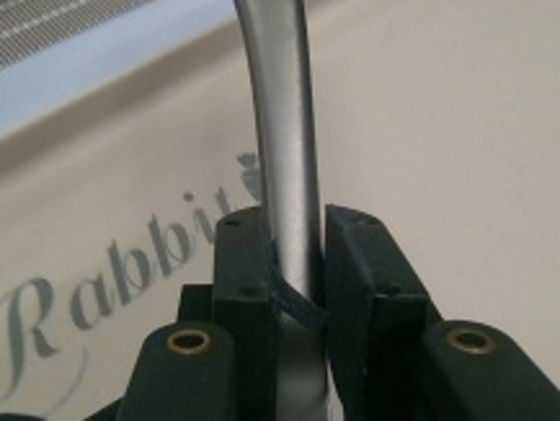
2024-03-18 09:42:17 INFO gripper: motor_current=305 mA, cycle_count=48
Check which of the point at column 401, row 287 and the point at column 501, row 321 is farther from the camera. Reply in plain English.
The point at column 501, row 321 is deeper.

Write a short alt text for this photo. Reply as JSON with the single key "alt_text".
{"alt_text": "Black gripper jaws holding a smooth metal handle above a pale surface with printed lettering"}

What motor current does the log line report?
305 mA

How far away from the viewer does the point at column 295, row 42 sit? (Unit: cm) Reply in plain English.
About 10.1 cm.

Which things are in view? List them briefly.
Black gripper jaws, silvery metal handle, pale surface with grey lettering

Please tell me the depth of the point at column 277, row 133 as seen from the camera. (Unit: cm) Reply in plain English.
That's 9.9 cm.

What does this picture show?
A black gripper is holding a smooth, silvery metal bar or handle over a cream-coloured surface with grey decorative lettering.

